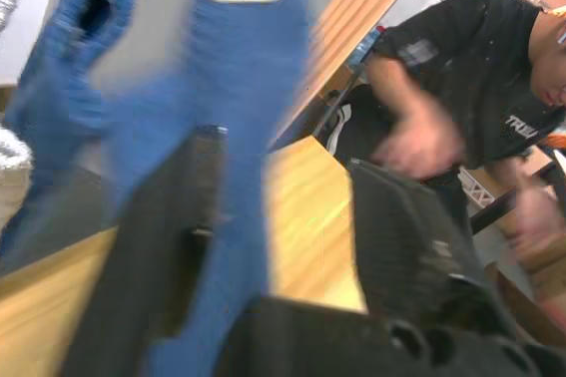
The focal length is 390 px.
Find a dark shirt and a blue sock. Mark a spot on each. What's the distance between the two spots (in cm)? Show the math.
Dark shirt: at (463, 48), depth ≈ 88.3 cm
Blue sock: at (237, 78), depth ≈ 11.8 cm
Difference in the image plane ≈ 50.9 cm
Depth difference = 88.3 − 11.8 = 76.5 cm
Total distance = √(difference in the image plane² + depth difference²) = √(50.9² + 76.5²) = 91.9 cm
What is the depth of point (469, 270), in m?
0.066
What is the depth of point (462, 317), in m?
0.064
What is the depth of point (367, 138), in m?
0.975
